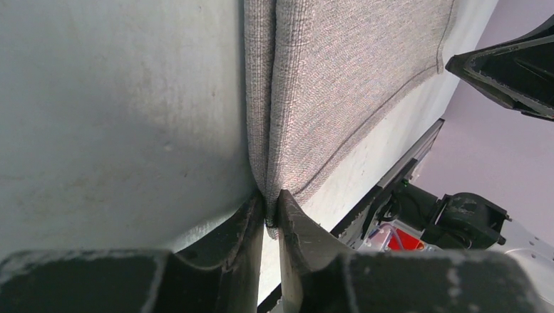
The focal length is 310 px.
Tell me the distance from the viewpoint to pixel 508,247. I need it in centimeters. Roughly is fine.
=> 40 centimeters
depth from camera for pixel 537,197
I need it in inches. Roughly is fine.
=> 26 inches
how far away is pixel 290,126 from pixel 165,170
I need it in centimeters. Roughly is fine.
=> 6 centimeters
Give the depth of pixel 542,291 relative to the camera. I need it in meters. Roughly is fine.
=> 0.39 meters
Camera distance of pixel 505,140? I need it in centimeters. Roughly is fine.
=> 66 centimeters
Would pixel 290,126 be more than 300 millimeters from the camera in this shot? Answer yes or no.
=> No
